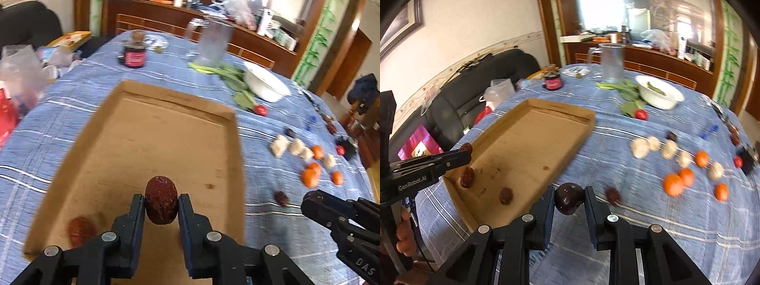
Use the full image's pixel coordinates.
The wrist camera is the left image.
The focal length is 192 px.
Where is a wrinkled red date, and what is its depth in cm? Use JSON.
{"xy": [161, 200], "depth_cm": 11.4}
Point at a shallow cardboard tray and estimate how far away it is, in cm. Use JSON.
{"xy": [162, 139], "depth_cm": 28.7}
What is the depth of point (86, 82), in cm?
33.9
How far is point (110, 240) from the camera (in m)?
0.072
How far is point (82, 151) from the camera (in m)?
0.229
